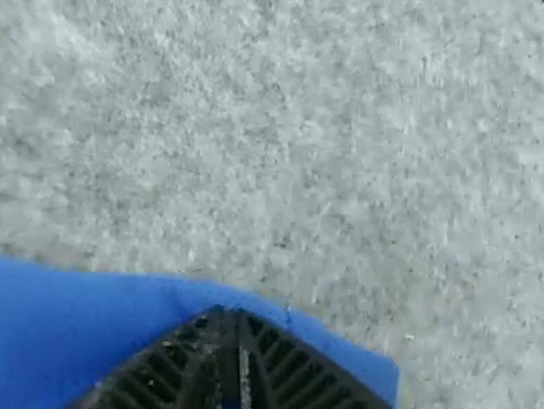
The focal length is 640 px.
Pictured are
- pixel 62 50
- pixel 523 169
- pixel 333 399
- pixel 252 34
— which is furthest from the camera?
pixel 523 169

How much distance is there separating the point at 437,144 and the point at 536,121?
42 mm

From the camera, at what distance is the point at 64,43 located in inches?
4.94

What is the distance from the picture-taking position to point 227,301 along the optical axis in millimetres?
128

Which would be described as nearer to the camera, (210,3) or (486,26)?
(210,3)

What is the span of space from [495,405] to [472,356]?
13 millimetres

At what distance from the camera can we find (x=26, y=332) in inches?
4.14

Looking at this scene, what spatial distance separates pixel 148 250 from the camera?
123mm

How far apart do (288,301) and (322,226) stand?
0.020 m

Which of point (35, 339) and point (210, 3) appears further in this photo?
point (210, 3)

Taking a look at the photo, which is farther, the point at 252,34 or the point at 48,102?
the point at 252,34

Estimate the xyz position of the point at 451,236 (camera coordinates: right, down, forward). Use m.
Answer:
(0.046, 0.008, 0.163)

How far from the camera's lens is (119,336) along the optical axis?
11.3cm

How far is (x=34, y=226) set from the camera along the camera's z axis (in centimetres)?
11.4

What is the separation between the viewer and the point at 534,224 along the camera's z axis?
0.180 meters

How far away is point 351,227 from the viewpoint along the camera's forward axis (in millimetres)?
147

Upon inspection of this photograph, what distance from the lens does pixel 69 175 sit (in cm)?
11.9

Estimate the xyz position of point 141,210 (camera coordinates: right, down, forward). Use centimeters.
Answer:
(-2.5, 0.1, 12.4)

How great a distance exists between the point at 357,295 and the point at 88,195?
0.062m

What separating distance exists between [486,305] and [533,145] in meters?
0.054

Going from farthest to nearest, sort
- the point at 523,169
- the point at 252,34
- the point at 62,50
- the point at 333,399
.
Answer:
the point at 523,169 → the point at 252,34 → the point at 62,50 → the point at 333,399

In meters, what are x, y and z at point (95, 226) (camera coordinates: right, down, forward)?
(-0.033, 0.004, 0.119)

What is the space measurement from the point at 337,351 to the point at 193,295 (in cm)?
3.4
